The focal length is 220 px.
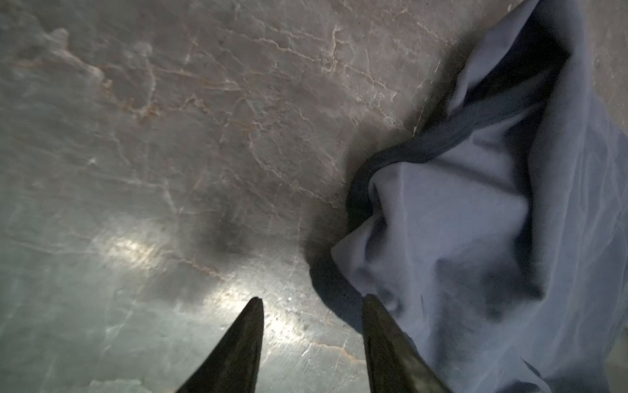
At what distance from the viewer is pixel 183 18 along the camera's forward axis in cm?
9.2

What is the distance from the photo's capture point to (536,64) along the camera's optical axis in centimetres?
13.0

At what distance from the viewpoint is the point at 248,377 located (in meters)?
0.077

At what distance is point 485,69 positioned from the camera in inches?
4.95

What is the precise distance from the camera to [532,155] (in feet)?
0.404

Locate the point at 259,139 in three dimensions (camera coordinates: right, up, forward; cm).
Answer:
(-2.7, 2.4, 11.0)

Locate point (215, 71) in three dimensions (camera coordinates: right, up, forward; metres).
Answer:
(-0.044, 0.050, 0.099)

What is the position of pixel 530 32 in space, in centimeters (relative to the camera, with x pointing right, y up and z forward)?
(12.3, 8.3, 12.3)

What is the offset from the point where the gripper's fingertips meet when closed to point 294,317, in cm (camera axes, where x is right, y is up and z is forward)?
(-1.0, -2.0, 3.7)

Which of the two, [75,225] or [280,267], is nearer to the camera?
[75,225]

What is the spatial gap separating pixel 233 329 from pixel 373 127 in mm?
118

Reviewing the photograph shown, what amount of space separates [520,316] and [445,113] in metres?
0.116

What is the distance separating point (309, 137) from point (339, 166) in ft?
0.077

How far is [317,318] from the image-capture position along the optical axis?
0.137 meters

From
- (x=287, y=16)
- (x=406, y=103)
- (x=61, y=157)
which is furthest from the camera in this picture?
(x=406, y=103)

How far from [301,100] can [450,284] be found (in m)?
0.132

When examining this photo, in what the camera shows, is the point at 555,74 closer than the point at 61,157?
No

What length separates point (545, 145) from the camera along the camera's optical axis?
11.9 centimetres

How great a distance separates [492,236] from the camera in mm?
125

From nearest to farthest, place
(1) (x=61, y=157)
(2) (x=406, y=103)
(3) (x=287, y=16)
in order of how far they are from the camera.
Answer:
(1) (x=61, y=157) < (3) (x=287, y=16) < (2) (x=406, y=103)

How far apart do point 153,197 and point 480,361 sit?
19.4 centimetres

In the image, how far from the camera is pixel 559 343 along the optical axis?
231 millimetres

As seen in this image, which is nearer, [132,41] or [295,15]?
[132,41]

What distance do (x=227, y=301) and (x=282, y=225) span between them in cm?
4.6

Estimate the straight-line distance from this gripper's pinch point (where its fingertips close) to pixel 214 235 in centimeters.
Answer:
5.8

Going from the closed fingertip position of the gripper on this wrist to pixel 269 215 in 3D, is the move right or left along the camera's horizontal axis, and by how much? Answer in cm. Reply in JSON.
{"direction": "left", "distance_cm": 2.2}

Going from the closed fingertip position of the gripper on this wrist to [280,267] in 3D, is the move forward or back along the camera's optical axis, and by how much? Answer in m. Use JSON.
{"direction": "forward", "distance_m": 0.029}
